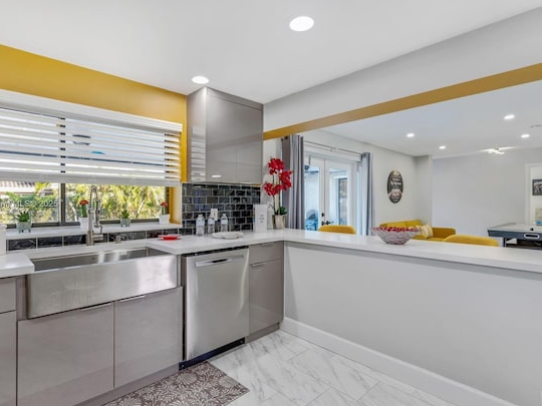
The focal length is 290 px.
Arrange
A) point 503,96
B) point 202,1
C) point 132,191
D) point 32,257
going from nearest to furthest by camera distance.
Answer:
point 202,1 < point 32,257 < point 132,191 < point 503,96

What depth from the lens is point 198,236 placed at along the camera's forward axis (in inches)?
111

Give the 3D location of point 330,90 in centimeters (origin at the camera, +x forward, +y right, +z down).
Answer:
(272, 54, -103)

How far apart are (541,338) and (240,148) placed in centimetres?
262

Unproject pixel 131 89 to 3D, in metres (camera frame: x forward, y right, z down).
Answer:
(2.52, -1.25, -1.01)

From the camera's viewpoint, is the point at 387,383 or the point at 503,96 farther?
the point at 503,96

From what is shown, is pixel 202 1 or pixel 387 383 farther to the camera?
pixel 387 383

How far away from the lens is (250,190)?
3534mm

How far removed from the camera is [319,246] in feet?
8.64

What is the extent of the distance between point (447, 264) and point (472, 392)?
765mm

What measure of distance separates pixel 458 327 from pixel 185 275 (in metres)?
1.85

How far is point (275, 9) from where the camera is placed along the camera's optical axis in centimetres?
165

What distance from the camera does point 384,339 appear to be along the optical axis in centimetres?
224

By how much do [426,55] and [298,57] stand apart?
2.95 ft

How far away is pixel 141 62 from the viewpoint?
7.21ft

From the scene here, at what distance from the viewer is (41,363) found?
150 centimetres

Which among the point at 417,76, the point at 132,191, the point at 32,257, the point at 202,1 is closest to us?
the point at 202,1

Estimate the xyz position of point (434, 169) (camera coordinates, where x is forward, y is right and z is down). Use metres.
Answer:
(8.36, 4.46, -0.91)

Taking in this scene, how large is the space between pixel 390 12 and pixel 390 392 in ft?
7.79

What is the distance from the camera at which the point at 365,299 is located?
2.34 meters

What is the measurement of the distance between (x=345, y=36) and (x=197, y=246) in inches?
70.6

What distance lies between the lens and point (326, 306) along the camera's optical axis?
2.60 metres

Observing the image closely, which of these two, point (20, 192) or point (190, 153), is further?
point (190, 153)
